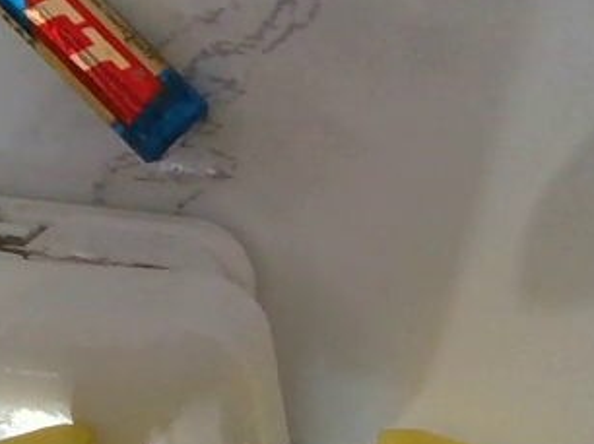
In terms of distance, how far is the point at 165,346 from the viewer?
8.6 cm

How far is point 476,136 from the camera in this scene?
0.278ft

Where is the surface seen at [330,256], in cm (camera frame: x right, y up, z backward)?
(0.4, -0.4, -9.7)

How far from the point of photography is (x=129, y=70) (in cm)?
8.4

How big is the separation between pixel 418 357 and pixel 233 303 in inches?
0.99

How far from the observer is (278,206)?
0.314 ft

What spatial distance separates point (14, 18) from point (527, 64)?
57 millimetres

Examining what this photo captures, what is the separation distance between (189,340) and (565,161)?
0.045 m

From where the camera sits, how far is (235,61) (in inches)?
3.50

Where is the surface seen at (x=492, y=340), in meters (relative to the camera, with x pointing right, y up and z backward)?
(0.023, -0.014, -0.095)

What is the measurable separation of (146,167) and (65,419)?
3.3 centimetres

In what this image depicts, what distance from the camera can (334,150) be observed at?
0.296 feet

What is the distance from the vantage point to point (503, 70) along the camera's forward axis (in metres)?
0.081

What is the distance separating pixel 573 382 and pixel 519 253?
1.8 cm

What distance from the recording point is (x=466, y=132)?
0.085 m

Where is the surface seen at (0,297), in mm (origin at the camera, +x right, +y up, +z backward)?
(-37, -9, -92)

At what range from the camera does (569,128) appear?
8.1 centimetres
